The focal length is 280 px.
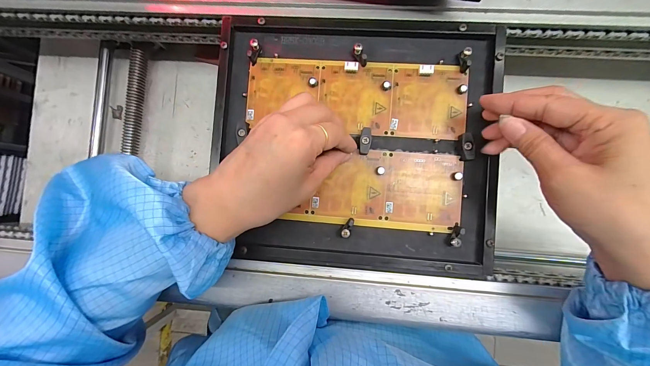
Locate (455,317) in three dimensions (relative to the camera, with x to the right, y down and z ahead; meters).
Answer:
(0.118, 0.122, 0.249)

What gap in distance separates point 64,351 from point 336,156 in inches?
9.16

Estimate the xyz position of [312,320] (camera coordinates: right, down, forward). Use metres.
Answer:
(-0.008, 0.089, 0.179)

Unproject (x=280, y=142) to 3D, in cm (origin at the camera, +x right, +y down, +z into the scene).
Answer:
(-3.0, -2.7, 18.5)

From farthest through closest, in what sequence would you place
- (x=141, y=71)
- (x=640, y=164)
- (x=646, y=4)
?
(x=141, y=71)
(x=646, y=4)
(x=640, y=164)

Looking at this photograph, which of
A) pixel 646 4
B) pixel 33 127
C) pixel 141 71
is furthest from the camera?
pixel 33 127

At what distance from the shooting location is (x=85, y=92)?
0.400 metres

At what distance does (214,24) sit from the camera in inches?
11.25

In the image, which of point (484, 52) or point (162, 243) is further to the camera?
point (484, 52)

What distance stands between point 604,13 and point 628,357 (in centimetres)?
28.3

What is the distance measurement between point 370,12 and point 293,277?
0.882 feet

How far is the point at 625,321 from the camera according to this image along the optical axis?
17.0 centimetres

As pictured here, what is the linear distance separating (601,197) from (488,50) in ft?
0.548

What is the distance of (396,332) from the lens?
0.262 m

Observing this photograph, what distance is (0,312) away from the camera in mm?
173

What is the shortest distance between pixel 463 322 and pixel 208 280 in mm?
223

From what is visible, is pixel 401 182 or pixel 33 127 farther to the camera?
pixel 33 127

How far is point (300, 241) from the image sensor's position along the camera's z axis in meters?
0.271

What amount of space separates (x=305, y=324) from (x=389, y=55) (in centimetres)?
24.8

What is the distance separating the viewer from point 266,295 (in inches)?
10.33

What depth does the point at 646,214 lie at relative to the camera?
157 millimetres

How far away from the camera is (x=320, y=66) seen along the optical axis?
27.2 cm

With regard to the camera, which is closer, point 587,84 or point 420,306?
point 420,306
